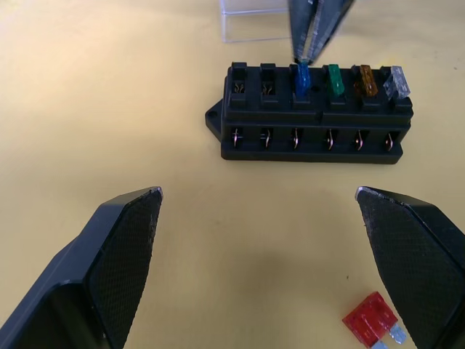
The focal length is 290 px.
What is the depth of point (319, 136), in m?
0.156
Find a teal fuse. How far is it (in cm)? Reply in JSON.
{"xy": [336, 85], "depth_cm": 14.5}
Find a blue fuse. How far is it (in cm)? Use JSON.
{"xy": [302, 80], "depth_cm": 14.6}
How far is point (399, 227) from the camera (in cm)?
7.8
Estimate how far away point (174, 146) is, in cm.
17.1
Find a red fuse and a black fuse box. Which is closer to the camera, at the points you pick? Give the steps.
Red fuse: pixel (372, 319), depth ~ 11.4 cm
Black fuse box: pixel (260, 121), depth ~ 15.2 cm
Compare the depths: 11.4 < 15.2
Closer to the camera: red fuse
